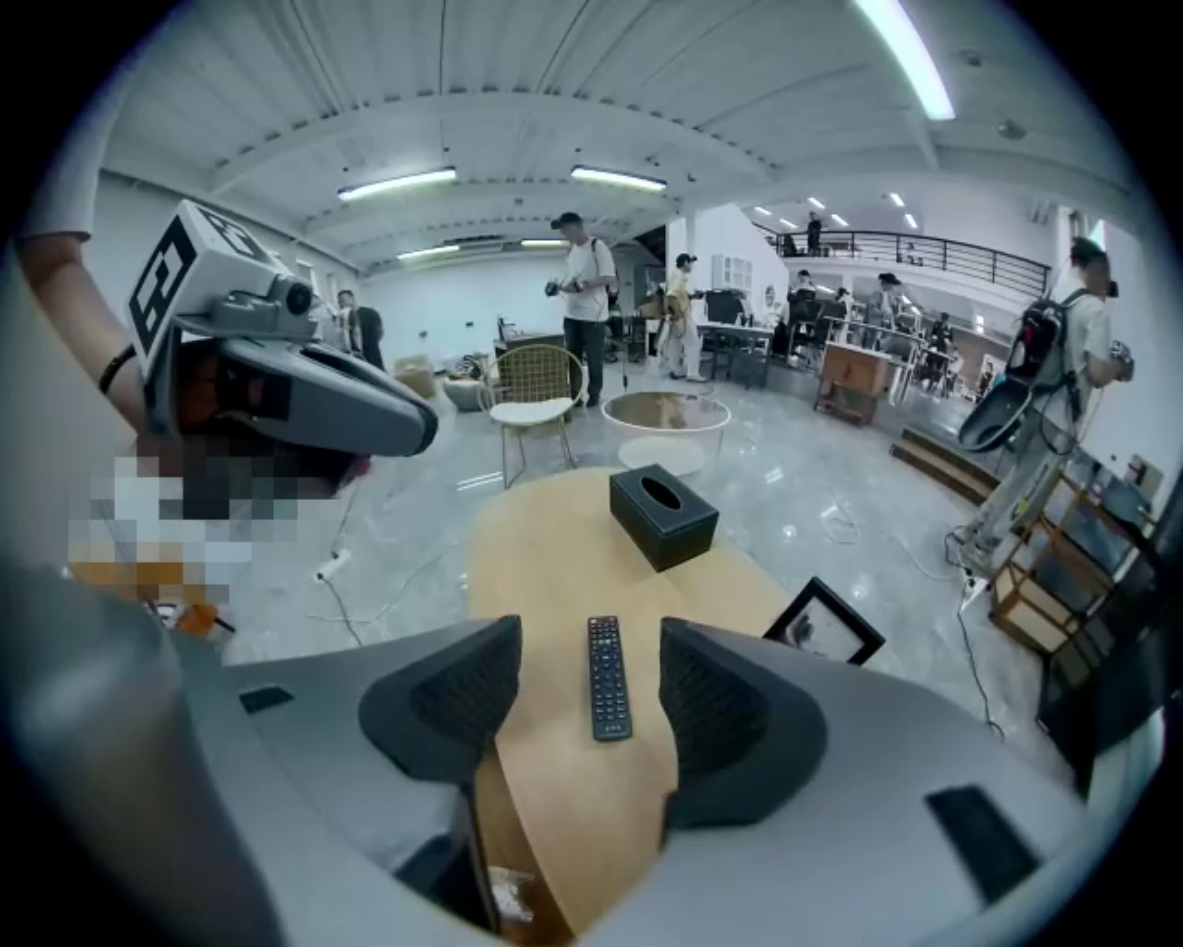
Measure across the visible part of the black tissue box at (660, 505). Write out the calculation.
Physical span ≈ 21.6 cm
Endpoints: (633, 470), (697, 554)
Span in pixels = √((697 - 633)² + (554 - 470)²) = 106 px
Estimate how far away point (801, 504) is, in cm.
136.3
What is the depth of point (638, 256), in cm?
494.8
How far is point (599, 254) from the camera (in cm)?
191.1
